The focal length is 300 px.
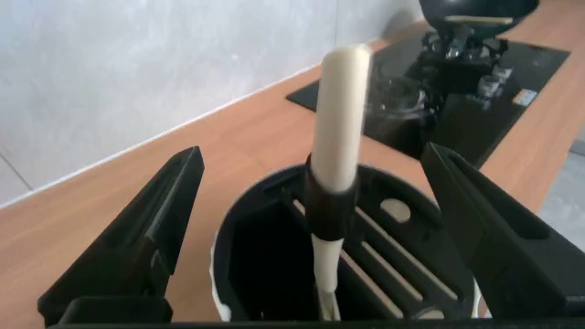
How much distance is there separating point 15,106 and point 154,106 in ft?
0.658

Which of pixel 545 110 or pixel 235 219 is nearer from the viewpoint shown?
pixel 235 219

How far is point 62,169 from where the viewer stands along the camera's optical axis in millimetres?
505

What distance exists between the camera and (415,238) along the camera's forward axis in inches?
6.40

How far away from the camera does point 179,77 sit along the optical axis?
0.574 m

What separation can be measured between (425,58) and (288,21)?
1.194 feet

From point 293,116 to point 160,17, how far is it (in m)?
0.306

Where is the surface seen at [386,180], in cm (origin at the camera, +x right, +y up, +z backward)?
(6.3, -0.8, -19.4)

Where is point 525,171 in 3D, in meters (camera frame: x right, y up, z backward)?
(0.404, -0.004, -0.501)

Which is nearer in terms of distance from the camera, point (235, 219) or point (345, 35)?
point (235, 219)

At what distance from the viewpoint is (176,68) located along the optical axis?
56.2cm

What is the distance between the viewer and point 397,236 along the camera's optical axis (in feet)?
0.541

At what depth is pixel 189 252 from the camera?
1.239 feet

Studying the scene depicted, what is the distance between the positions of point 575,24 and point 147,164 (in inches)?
54.21

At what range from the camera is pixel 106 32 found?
0.455 metres

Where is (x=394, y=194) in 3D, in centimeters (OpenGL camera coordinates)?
(6.7, -1.6, -18.9)

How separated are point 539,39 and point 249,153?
98.4 centimetres

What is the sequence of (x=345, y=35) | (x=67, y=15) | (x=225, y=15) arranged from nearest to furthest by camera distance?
1. (x=67, y=15)
2. (x=225, y=15)
3. (x=345, y=35)

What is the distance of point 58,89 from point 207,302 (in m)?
0.394

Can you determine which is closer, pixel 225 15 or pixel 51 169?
pixel 51 169

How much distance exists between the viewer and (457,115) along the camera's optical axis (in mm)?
628

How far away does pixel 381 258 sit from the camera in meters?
0.156

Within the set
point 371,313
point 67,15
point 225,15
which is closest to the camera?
point 371,313
